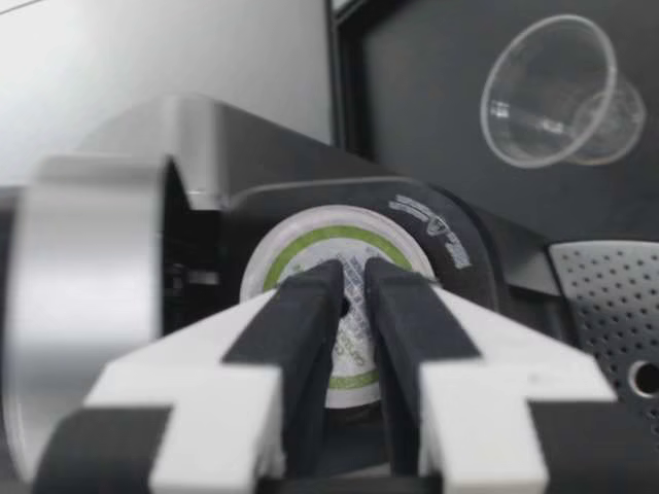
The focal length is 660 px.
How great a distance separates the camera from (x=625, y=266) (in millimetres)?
402

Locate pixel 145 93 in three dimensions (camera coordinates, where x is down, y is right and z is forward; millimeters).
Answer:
(-141, -191, 615)

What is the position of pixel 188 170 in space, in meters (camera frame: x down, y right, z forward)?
(-0.031, -0.068, 0.279)

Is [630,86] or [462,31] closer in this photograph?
[630,86]

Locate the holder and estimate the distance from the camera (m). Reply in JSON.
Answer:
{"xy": [430, 224], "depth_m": 0.189}

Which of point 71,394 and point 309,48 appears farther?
point 309,48

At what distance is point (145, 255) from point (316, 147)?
17.3 centimetres

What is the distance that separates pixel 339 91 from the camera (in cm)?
72.7

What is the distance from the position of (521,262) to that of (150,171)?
296 mm

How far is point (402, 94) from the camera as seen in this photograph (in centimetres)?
66.4

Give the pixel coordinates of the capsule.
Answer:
(326, 228)

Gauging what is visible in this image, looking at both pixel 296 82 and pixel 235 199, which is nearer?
pixel 235 199

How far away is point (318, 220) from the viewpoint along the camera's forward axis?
145mm

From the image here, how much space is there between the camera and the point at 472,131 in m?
0.58

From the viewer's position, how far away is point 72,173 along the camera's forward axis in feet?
0.57

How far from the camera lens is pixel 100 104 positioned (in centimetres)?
58.9

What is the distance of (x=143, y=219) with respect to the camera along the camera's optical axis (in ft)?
0.55

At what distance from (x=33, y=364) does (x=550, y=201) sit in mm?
414

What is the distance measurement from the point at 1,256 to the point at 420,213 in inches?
4.36
